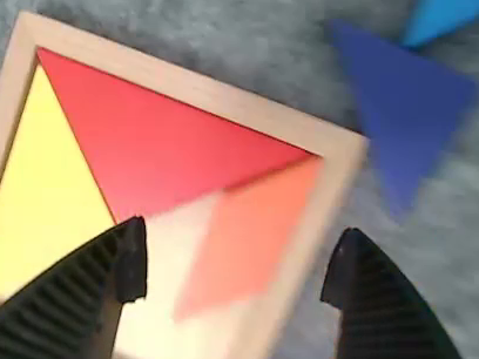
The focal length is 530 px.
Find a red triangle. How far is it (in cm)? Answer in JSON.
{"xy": [156, 150], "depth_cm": 17.6}
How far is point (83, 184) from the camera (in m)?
0.191
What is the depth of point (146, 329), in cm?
19.6
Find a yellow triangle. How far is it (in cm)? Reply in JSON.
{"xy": [49, 209], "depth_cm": 19.5}
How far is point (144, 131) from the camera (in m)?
0.177
